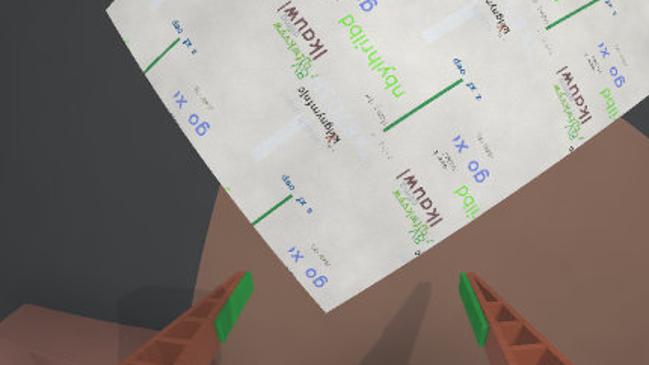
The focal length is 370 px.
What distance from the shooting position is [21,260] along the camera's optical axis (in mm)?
213

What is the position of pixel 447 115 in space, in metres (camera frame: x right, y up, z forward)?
(0.057, 0.032, 0.167)

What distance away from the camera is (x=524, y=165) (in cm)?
16.8

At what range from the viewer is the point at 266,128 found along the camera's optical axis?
177 mm

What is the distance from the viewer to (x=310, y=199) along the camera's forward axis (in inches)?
7.17

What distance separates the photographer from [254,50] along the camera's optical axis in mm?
169

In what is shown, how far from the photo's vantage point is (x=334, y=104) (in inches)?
6.75

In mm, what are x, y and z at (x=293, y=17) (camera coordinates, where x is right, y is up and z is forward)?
(-16, 78, 164)

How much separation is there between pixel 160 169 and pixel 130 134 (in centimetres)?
2.7

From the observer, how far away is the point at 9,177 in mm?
199

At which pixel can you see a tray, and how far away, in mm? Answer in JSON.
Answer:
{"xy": [101, 352], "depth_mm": 182}

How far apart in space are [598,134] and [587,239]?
0.060m

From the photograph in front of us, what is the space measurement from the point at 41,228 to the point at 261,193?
166mm

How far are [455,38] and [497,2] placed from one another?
0.098 feet

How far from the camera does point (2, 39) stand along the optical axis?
180 mm
